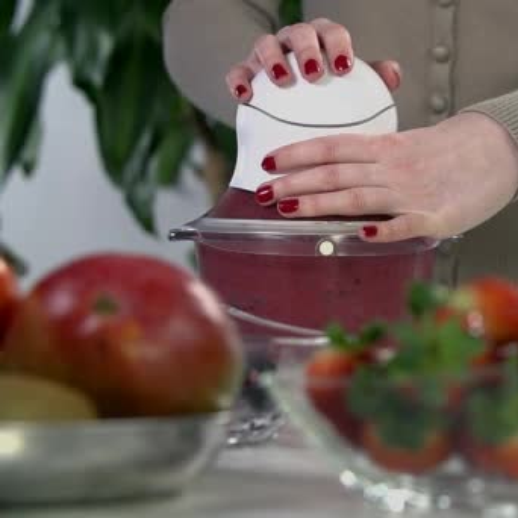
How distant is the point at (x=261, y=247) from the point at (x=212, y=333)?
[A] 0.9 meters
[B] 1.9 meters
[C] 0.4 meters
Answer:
C
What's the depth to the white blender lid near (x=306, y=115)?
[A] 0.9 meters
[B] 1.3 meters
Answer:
B
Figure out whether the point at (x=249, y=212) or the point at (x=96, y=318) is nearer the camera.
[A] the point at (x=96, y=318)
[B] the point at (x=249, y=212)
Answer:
A
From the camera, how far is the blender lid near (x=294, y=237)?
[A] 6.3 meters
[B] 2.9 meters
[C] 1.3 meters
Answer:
C
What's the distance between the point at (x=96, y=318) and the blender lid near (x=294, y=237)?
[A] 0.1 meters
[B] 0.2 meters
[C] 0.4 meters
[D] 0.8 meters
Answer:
C
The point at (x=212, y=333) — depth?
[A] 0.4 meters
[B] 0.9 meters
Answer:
B
